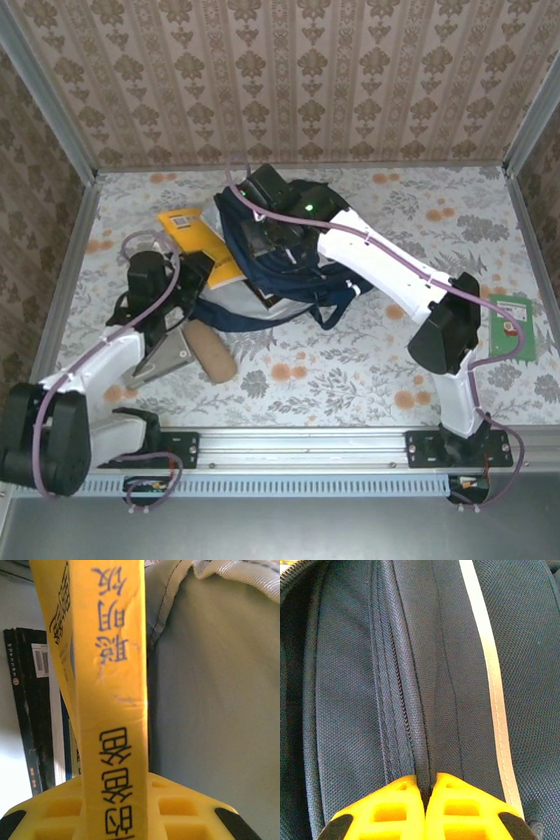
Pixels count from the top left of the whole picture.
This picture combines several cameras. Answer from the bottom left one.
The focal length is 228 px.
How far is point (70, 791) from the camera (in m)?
0.074
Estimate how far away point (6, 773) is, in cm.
20.1
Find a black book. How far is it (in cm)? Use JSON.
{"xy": [33, 712], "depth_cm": 18.6}
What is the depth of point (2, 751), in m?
0.198
